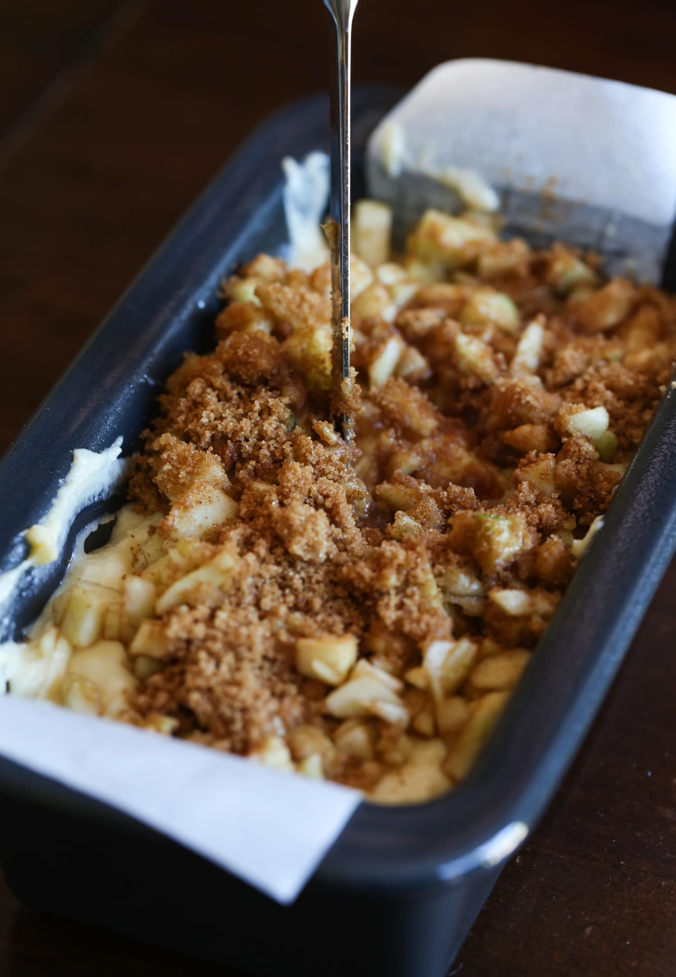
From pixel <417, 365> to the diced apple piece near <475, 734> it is 13cm.
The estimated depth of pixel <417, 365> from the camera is 42cm.
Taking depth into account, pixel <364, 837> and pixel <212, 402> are 13cm apart.
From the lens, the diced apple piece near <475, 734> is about 32cm away.
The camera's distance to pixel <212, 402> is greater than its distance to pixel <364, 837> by 9cm.
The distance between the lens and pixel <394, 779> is 32cm.
